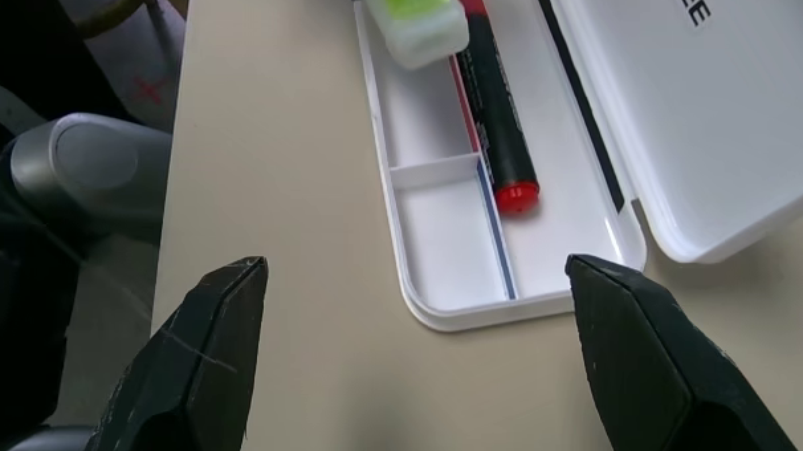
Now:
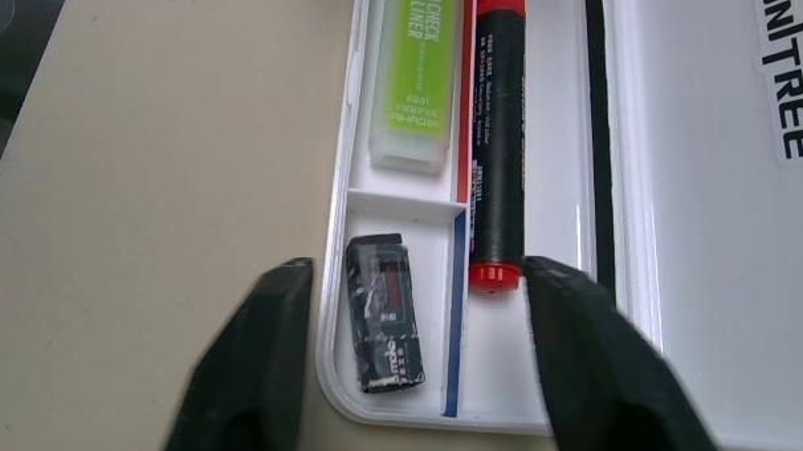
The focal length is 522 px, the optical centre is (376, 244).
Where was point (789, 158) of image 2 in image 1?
[697, 25]
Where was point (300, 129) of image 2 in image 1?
[348, 146]
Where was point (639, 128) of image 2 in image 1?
[600, 56]
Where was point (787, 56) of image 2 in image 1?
out of view
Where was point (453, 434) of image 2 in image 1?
[524, 322]
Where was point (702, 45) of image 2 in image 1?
out of view
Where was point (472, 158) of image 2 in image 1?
[474, 120]
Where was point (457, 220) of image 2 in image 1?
[478, 168]
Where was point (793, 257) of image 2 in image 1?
[720, 90]
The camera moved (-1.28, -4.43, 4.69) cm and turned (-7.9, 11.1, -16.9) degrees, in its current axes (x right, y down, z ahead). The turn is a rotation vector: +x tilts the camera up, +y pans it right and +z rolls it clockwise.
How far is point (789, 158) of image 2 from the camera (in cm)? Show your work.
Same point in image 1: (697, 25)
Lens distortion: small
Corrected for the turn = (697, 25) rotated by (7.9, -11.1, 16.9) degrees = (640, 51)
Shift in x = 640 - 789 = -149 px
Pixels from centre = 640 - 376 = 264 px
Depth = (focal length × move right - pixels from centre × move ahead) / shift = (522 × (-1.28) - 264 × 4.69) / (-149) = (-668.16 - 1238.16) / (-149) = -1906.32 / (-149) = 12.8 cm
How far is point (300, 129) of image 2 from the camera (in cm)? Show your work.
Same point in image 1: (348, 146)
Lens distortion: small
Corrected for the turn = (348, 146) rotated by (7.9, -11.1, 16.9) degrees = (286, 47)
Shift in y = 47 - 129 = -82 px
Pixels from centre = 47 - 244 = -197 px
Depth = (focal length × move down - pixels from centre × move ahead) / shift = (522 × (-4.43) - (-197) × 4.69) / (-82) = (-2312.46 - (-923.93)) / (-82) = -1388.53 / (-82) = 16.9 cm
